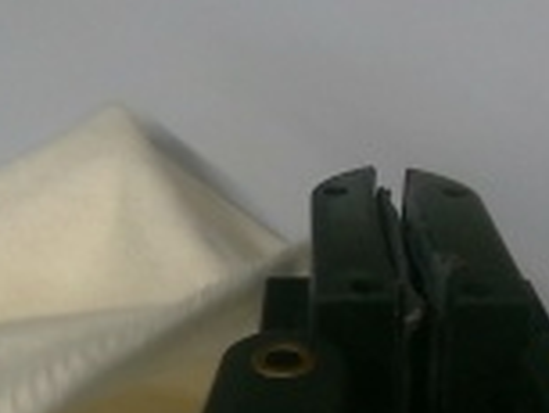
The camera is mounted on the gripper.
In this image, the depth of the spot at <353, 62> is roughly 0.193 m.
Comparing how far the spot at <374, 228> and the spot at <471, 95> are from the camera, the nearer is the spot at <374, 228>.
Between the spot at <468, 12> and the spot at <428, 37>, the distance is 0.013 m.
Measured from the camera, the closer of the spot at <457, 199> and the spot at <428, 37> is the spot at <457, 199>.
